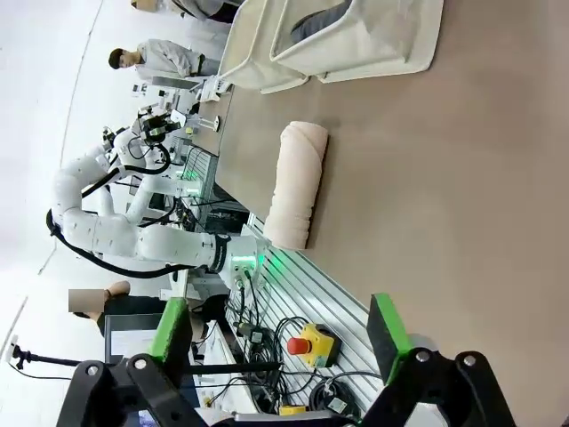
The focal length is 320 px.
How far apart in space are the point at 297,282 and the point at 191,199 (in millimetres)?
1455

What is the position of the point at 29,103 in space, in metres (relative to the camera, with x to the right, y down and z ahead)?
(-3.565, -1.616, 3.280)

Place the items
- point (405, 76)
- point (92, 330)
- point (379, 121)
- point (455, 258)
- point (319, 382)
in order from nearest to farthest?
point (455, 258)
point (405, 76)
point (379, 121)
point (319, 382)
point (92, 330)

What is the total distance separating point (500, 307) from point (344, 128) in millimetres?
364

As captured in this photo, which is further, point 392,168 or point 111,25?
point 111,25

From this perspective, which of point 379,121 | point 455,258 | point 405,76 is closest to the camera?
point 455,258

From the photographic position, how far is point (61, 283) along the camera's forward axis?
3627mm

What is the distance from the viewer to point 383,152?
0.421 metres

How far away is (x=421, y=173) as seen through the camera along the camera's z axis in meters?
0.356

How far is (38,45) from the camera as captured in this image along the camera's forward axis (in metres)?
3.068

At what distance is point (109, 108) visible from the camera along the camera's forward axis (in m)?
3.888

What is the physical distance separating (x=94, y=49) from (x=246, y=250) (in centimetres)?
431.9

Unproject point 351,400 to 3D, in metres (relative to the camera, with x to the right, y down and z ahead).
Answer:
(0.134, 0.367, 0.575)

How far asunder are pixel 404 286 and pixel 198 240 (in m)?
0.774

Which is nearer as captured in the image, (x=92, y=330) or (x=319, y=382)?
(x=319, y=382)

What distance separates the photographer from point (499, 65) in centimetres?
26.0

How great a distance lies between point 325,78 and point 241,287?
2.294ft

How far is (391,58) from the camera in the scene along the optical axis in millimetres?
357

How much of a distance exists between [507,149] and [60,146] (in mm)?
4896

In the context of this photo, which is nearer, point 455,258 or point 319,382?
point 455,258

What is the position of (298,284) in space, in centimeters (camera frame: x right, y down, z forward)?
(3.4, 17.0, 83.9)

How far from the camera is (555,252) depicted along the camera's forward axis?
204mm

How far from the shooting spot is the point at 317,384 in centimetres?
65.6
